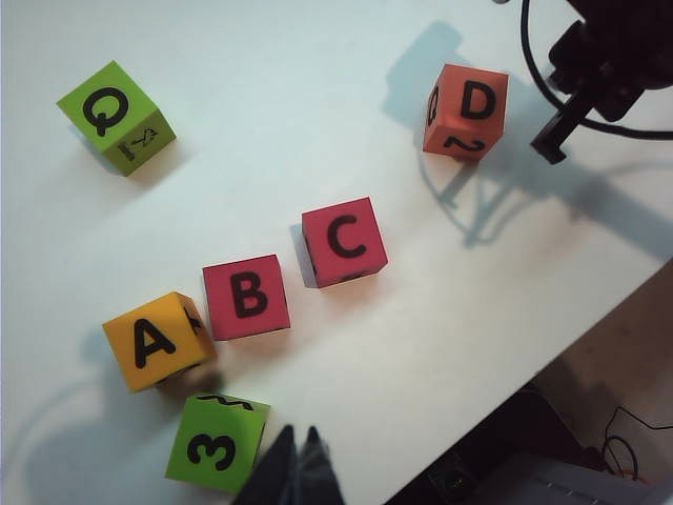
The cube seen at (344, 244) is approximately 0.052 meters in width.
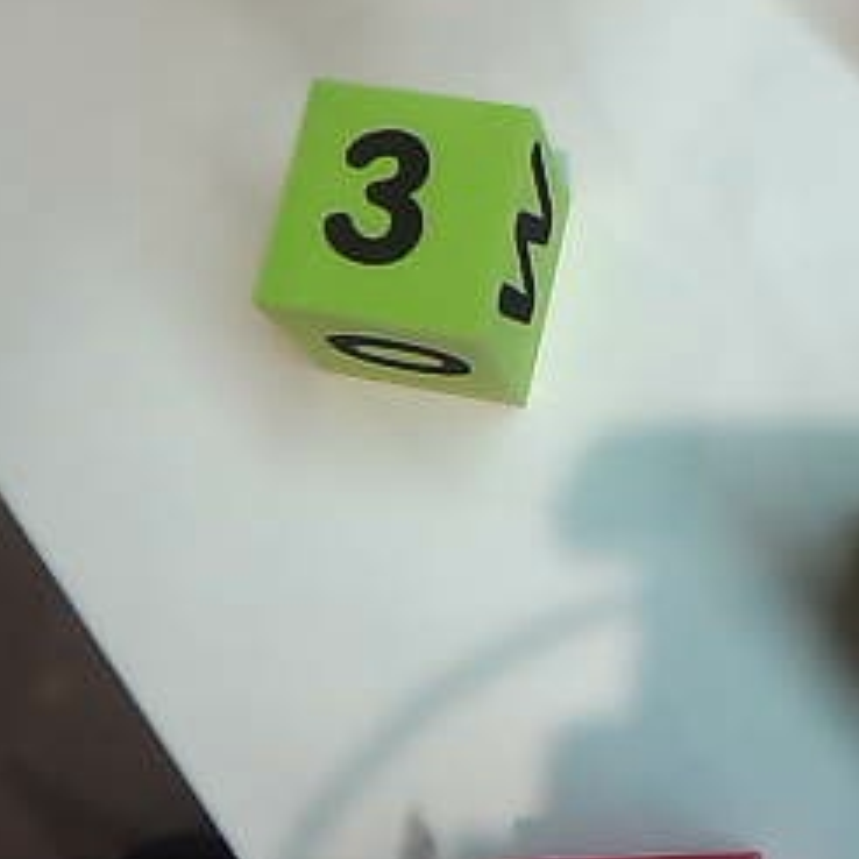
The lime green cube seen at (427, 204) is approximately 0.062 meters in width.
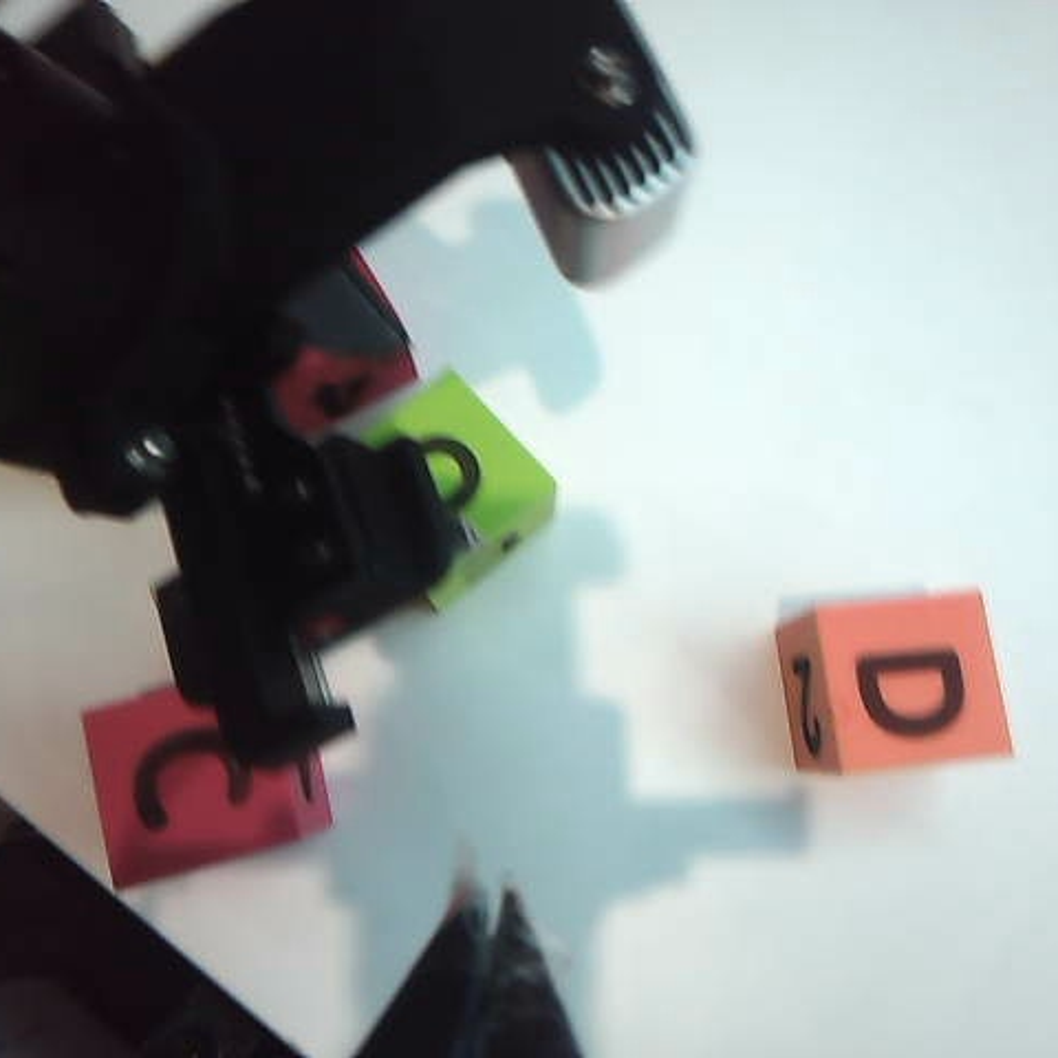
The orange block seen at (891, 684) is approximately 0.066 meters in width.
